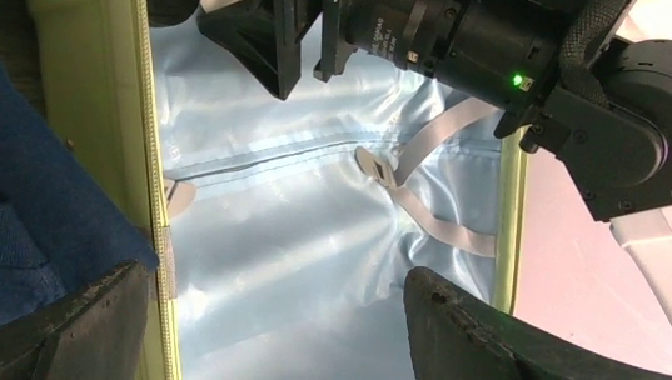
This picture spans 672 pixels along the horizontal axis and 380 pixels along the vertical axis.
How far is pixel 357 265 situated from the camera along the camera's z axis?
51.1cm

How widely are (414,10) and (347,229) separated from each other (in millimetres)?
251

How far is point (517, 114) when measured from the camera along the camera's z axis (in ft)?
0.908

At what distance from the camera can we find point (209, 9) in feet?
1.086

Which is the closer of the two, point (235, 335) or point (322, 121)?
point (235, 335)

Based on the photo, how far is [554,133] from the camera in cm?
26.3

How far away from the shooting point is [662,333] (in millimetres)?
714

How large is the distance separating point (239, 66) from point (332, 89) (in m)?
0.108

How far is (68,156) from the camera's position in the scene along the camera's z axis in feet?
0.562

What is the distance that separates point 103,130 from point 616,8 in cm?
22.1

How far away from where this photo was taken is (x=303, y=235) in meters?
0.449

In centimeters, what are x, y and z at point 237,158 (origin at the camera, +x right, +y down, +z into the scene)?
(-7.2, -2.3, 38.7)

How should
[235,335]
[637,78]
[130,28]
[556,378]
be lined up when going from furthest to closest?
[235,335], [637,78], [130,28], [556,378]

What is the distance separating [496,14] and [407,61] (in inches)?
1.94

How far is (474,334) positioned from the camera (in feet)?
0.311

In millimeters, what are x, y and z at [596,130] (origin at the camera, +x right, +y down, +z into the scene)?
(114, -26, 250)

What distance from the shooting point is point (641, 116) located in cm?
24.8

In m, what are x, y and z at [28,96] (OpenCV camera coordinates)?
(-0.159, -0.048, 0.266)

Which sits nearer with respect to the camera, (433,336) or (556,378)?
(556,378)

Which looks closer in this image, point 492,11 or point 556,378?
point 556,378

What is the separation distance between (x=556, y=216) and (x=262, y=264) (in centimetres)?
49.6

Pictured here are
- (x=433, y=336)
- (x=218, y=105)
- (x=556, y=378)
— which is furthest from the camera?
(x=218, y=105)

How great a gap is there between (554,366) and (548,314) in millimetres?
780
